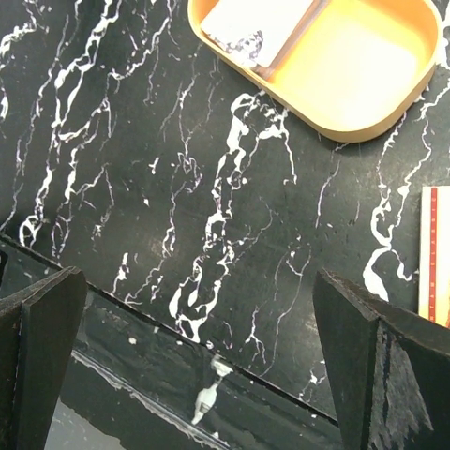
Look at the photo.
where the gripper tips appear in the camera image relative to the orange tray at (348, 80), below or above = Below.
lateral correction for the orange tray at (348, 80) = Right.
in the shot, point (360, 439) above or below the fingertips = Below.
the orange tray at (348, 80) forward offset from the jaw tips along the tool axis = 20.0 centimetres.
